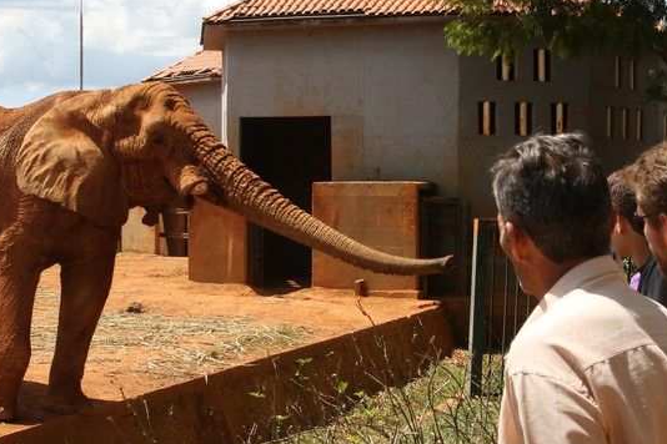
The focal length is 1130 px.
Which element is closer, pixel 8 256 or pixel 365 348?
pixel 8 256

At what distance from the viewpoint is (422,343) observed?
1627 centimetres

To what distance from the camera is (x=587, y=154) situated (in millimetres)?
2385

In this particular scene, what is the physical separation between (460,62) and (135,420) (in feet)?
37.3

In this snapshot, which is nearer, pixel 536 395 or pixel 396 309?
pixel 536 395

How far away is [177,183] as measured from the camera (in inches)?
332

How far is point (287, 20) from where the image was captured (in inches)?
790

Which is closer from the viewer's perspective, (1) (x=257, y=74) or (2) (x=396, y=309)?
(2) (x=396, y=309)

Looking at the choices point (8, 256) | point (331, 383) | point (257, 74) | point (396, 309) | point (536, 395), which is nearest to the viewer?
point (536, 395)

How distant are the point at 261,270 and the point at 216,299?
2.03 metres

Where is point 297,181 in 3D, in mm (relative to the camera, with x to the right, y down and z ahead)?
(-812, -934, 26047)

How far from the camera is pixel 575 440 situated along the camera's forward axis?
6.81ft

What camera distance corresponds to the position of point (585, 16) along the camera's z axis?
1135 centimetres

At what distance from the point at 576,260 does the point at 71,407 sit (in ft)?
22.5

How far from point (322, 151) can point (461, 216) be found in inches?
314

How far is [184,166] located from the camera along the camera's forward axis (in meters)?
8.45

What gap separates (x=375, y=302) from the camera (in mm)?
18018

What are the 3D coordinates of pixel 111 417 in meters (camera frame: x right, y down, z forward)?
(-1.73, 1.53, 8.91)

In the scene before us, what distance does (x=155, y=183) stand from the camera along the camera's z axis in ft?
28.1

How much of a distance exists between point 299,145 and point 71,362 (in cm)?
1760

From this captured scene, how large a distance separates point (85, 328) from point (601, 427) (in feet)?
22.7

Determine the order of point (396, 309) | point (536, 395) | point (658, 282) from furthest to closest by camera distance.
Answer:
point (396, 309), point (658, 282), point (536, 395)

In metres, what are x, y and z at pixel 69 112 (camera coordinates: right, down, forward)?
(-1.95, -0.81, 8.49)
